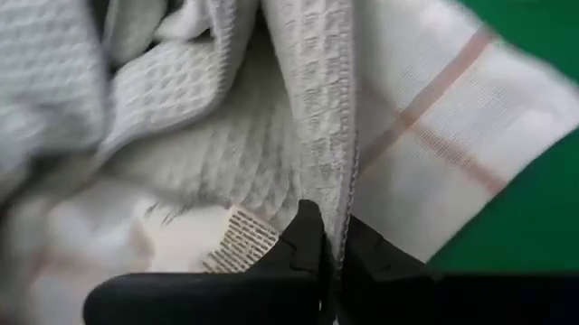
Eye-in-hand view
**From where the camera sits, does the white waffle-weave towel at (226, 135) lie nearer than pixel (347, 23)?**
nope

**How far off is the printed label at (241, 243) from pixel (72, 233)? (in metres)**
approx. 0.081 metres

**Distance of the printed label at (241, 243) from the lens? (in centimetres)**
approx. 11.7 centimetres

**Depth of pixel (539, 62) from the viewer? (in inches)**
approx. 4.3 inches

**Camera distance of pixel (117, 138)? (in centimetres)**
approx. 13.6 centimetres

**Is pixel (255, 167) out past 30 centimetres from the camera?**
nope

